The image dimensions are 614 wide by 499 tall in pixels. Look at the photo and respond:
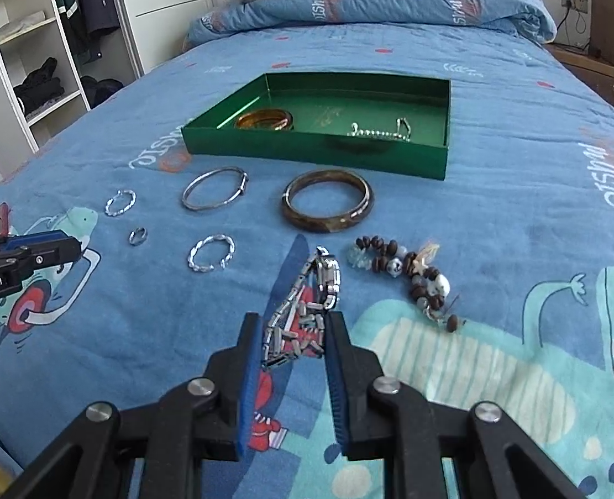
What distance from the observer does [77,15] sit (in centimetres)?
97.3

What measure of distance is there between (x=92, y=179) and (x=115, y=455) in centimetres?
46.2

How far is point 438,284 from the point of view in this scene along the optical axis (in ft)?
0.658

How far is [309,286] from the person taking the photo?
134 millimetres

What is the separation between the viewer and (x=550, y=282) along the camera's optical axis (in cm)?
19.3

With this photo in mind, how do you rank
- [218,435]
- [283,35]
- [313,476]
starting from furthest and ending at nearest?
1. [283,35]
2. [313,476]
3. [218,435]

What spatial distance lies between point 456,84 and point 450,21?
79.3 cm

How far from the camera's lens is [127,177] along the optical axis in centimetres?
38.3

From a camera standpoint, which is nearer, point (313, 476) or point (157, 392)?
point (313, 476)

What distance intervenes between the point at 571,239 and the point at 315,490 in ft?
0.840

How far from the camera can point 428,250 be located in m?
0.221

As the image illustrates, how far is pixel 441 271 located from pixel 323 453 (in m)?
0.140

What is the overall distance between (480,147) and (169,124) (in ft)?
1.499

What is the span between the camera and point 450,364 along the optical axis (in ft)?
0.572

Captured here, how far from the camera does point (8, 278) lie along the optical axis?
13.3cm

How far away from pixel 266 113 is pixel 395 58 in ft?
1.308

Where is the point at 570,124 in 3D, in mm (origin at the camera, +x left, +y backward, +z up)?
(-390, -361, 176)

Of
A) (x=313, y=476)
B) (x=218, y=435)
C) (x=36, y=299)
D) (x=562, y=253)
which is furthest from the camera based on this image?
(x=36, y=299)

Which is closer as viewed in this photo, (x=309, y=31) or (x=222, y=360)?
(x=222, y=360)

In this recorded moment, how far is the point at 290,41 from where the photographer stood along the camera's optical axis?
0.922m

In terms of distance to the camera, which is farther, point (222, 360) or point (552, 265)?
point (552, 265)

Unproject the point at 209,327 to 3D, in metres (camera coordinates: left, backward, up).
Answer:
(0.064, -0.215, -0.053)

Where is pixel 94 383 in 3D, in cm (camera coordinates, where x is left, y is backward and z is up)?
(14.8, -19.1, -9.7)
